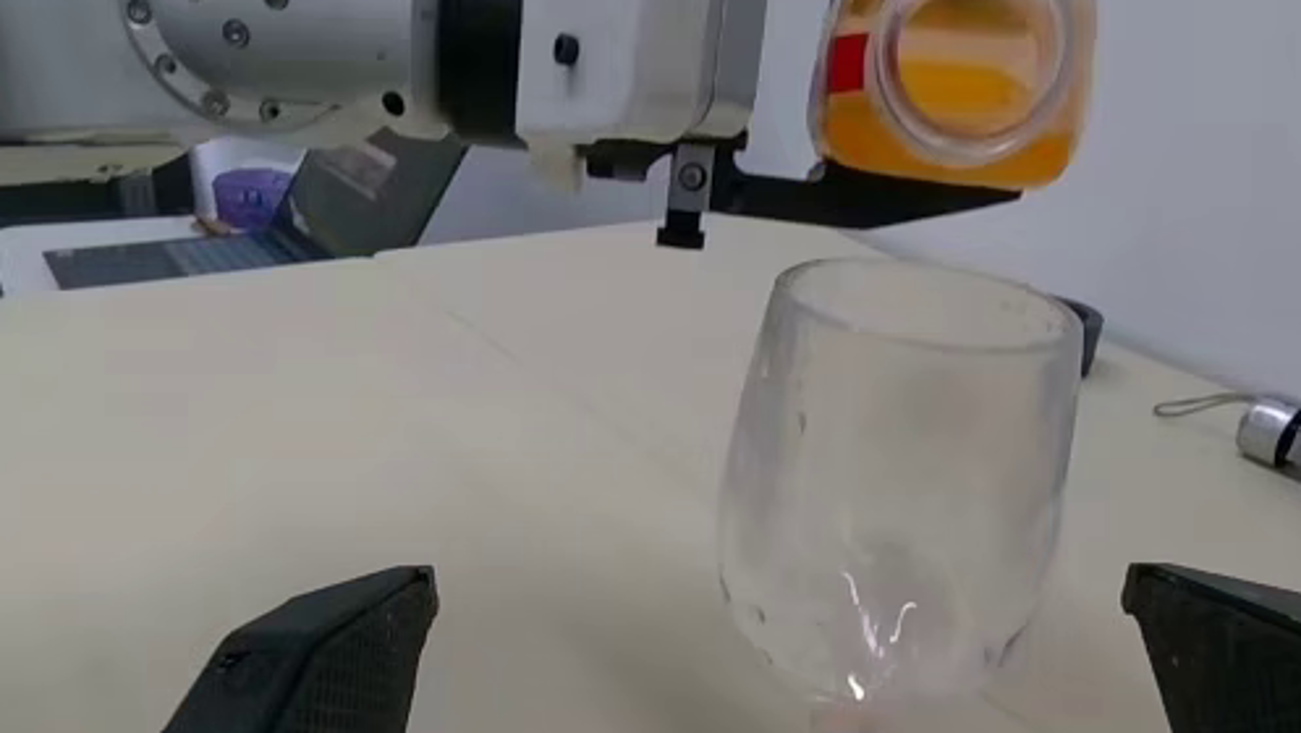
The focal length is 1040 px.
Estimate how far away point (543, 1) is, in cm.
20.5
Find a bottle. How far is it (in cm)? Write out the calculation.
Pixel: (956, 56)
Opposite edges: (822, 47), (1090, 80)
Span in pixels = sqrt((1090 - 822)^2 + (80 - 47)^2) = 270 px
Real span: about 5.8 cm
Distance = focal length * real span / span in pixels = 1040 * 5.8 / 270 = 22.3 cm
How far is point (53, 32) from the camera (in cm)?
23.2
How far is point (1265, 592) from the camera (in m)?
0.087
